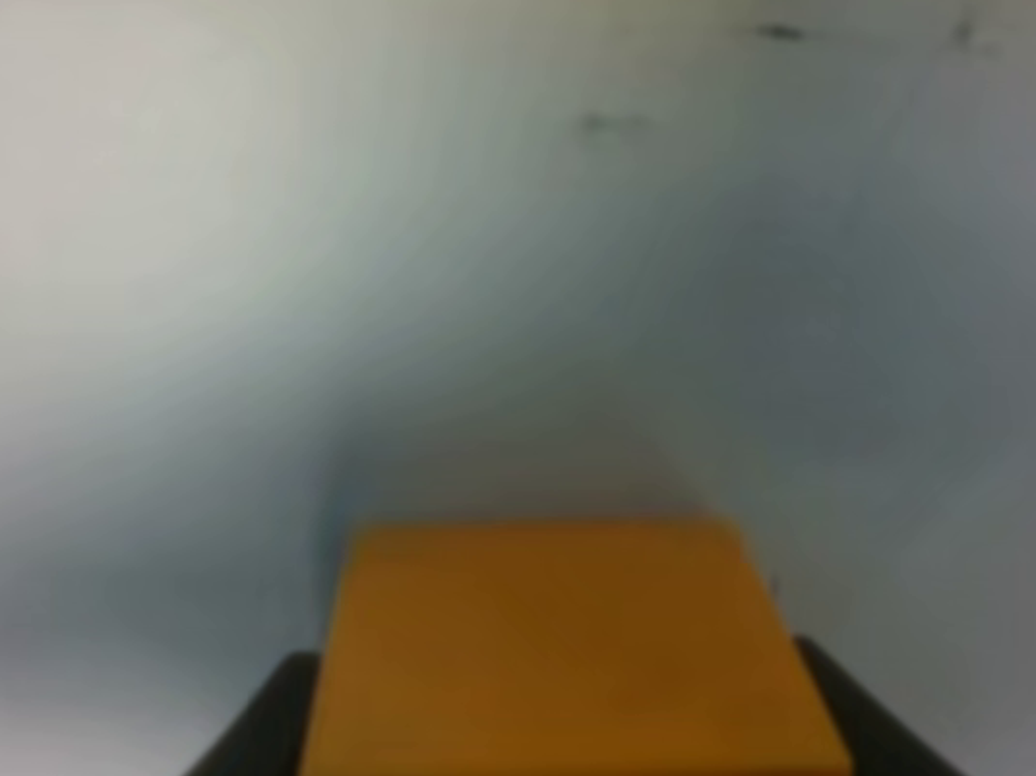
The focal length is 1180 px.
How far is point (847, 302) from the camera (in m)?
0.118
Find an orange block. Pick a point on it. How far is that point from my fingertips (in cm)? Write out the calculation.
Where the fingertips would meet: pixel (524, 703), depth ≈ 12.0 cm
Orange block: pixel (579, 697), depth ≈ 9.7 cm
Ahead = object depth - fingertip depth = 9.7 - 12.0 = -2.3 cm
Right of the fingertips ≈ 0.4 cm
Down from the fingertips ≈ -0.6 cm
Straight-line distance = √(ahead² + right² + down²) = √((-2.3)² + 0.4² + (-0.6)²) = 2.4 cm
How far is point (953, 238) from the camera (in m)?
0.116
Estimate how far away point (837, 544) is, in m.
0.129
